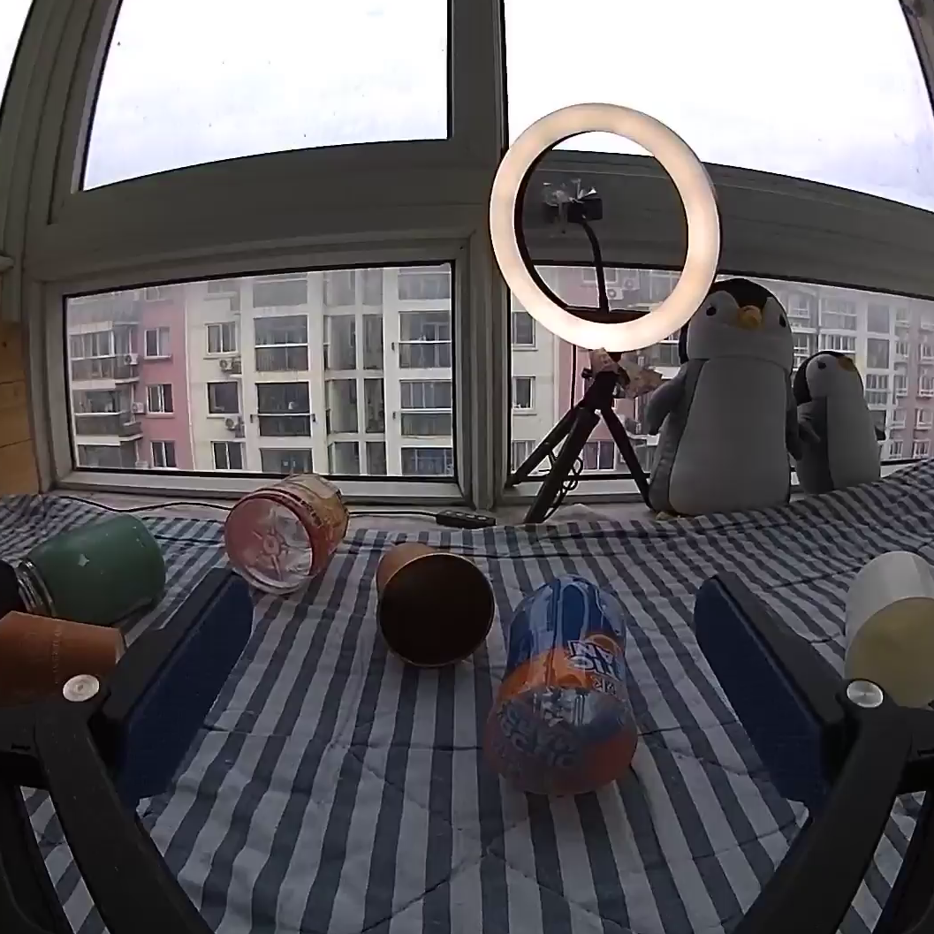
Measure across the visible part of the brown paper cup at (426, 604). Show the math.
True span ≈ 7.1 cm
Edge pixels: (378, 604), (494, 604)
Apparent span = 494 − 378 = 116 px
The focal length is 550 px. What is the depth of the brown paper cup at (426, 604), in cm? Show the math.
Depth = focal length × true span / apparent span = 550 × 7.1 / 116 = 33.7 cm
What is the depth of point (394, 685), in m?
0.29
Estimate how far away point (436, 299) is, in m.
0.69
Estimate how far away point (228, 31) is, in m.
0.60
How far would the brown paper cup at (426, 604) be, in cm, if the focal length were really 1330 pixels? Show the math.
Depth = focal length × true span / apparent span = 1330 × 7.1 / 116 = 81.4 cm
